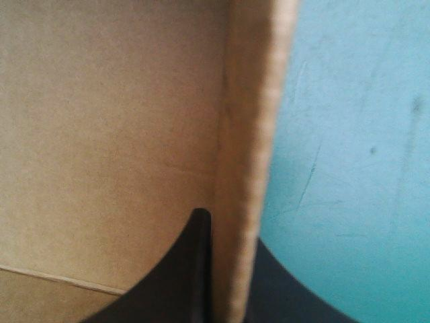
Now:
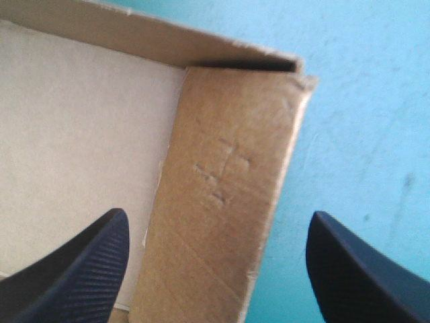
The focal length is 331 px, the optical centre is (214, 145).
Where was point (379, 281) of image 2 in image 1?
on the gripper
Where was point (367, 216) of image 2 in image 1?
[373, 149]
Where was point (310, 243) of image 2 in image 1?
on the gripper
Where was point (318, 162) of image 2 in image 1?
[311, 94]
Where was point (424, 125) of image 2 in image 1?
[426, 40]
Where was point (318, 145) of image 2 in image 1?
[309, 75]
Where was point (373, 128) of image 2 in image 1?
[369, 49]
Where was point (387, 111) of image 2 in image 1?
[382, 28]
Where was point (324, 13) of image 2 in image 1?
out of view
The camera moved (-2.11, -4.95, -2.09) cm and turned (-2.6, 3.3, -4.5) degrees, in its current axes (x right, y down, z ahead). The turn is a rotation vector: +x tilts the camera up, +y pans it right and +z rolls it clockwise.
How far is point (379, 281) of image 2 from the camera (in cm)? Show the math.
Same point in image 1: it moves with the camera, so can't triangulate
Depth by eye ≈ 7.7 cm
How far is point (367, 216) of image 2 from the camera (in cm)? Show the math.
Same point in image 1: (373, 149)
Lens distortion: small
Without the rotation = (373, 149) rotated by (2.6, -3.3, 4.5) degrees = (350, 145)
Parallax in y = 145 - 216 = -71 px
Pixels from centre = 145 - 145 = 0 px
Depth = (focal length * move down - pixels from centre * move ahead) / parallax = (331 * (-4.95) - 0 * (-2.09)) / (-71) = (-1638.45 - 0) / (-71) = -1638.45 / (-71) = 23.1 cm
